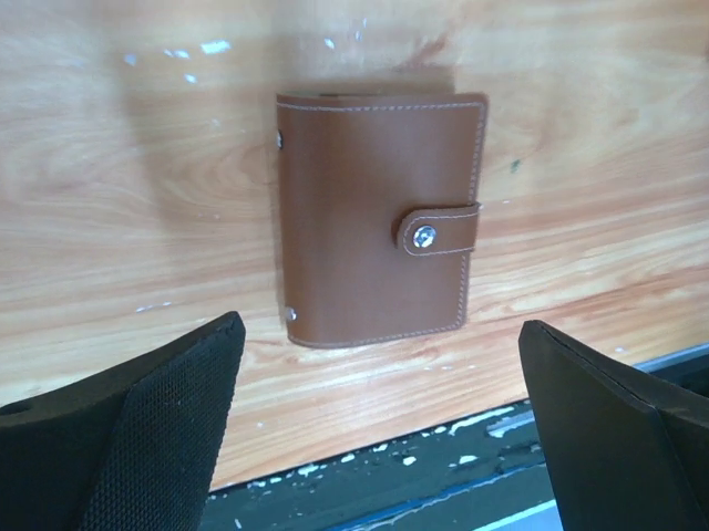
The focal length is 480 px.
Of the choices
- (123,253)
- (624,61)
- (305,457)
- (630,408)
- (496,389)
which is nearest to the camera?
(630,408)

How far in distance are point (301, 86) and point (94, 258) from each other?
3.90 inches

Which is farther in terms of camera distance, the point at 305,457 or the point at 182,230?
the point at 305,457

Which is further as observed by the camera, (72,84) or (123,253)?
(123,253)

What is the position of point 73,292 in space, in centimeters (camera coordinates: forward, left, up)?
(18.6, 10.6, -1.0)

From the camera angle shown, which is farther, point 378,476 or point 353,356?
point 378,476

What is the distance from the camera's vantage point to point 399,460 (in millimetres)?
288

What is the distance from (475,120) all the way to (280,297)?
109mm

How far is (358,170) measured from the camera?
175 millimetres

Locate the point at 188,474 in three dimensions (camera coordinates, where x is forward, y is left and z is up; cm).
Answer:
(11.2, 3.8, -4.8)

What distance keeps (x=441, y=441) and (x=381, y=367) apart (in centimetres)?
8.1

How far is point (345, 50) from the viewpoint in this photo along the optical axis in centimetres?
17.2

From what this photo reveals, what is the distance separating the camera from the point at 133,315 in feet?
0.646

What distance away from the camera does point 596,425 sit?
94 mm

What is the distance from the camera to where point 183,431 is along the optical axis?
0.108 m

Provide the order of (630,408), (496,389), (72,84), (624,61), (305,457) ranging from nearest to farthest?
(630,408)
(72,84)
(624,61)
(305,457)
(496,389)

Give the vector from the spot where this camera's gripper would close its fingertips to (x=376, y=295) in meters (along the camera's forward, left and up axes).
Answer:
(0.051, -0.001, 0.007)

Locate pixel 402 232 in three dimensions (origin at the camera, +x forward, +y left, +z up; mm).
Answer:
(185, -19, 13)

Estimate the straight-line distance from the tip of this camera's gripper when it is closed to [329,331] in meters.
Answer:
0.058

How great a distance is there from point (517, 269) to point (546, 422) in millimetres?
132

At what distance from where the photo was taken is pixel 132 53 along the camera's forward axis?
6.12 inches

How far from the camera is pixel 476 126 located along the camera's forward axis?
0.179 meters

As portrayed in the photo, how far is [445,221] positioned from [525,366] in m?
0.069

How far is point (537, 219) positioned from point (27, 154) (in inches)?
8.27

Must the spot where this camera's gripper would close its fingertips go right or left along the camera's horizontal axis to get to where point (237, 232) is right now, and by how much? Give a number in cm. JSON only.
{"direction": "left", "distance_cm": 5.5}

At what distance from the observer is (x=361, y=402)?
10.09 inches

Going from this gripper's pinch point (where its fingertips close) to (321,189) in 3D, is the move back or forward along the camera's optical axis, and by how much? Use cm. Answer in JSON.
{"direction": "forward", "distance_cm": 2.7}
